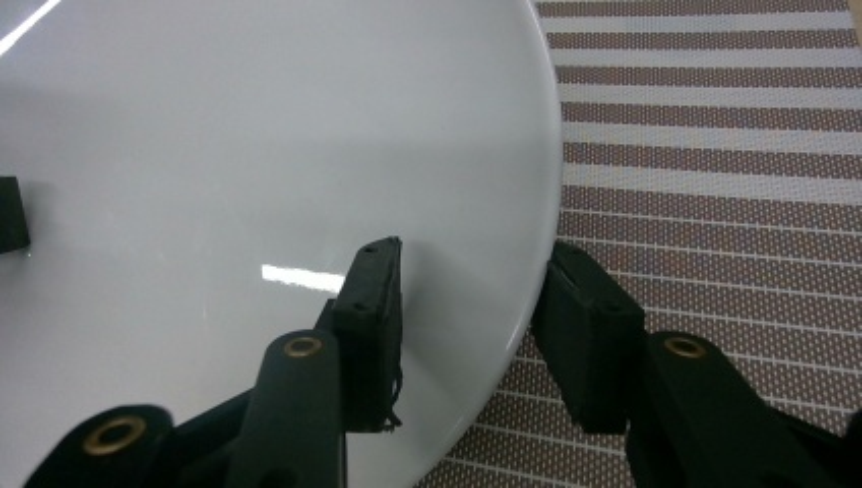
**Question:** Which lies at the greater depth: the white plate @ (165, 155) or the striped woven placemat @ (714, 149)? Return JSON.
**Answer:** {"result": "striped woven placemat"}

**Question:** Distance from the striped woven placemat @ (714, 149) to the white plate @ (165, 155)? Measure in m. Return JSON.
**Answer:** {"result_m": 0.209}

